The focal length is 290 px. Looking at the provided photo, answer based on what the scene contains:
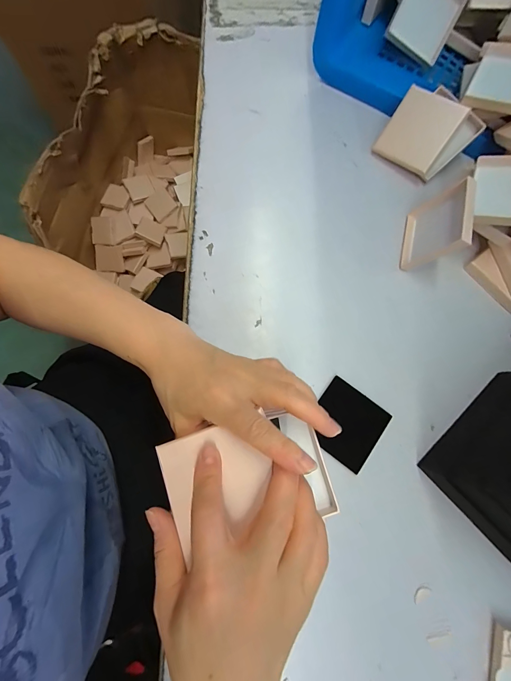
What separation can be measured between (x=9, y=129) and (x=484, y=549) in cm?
211.5

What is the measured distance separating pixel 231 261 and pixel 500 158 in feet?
0.996

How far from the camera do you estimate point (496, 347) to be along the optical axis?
33.7 cm

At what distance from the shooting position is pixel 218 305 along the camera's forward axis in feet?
1.138

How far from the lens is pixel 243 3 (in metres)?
0.447

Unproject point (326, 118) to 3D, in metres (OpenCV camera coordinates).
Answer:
(0.095, -0.299, 0.397)

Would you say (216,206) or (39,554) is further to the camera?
(216,206)

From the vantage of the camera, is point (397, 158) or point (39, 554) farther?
point (397, 158)

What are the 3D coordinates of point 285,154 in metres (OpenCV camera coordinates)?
(0.040, -0.245, 0.389)

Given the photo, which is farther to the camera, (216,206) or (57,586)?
(216,206)

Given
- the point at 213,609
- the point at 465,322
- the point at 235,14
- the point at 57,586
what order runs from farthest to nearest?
the point at 235,14
the point at 465,322
the point at 57,586
the point at 213,609

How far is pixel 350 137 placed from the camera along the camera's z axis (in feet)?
1.294

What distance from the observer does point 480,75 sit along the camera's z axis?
344 millimetres

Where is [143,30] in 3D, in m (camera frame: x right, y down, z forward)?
(-0.283, -0.784, 0.746)

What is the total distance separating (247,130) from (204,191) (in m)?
0.107

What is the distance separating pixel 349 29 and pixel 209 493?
1.845 feet

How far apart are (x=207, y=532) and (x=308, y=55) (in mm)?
586

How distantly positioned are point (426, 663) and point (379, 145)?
1.799 ft

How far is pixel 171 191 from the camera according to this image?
101.6cm

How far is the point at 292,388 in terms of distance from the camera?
0.673ft

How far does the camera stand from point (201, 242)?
354 mm

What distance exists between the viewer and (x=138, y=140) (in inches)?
40.35

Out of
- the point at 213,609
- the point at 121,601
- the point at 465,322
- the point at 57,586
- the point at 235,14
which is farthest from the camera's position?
the point at 121,601
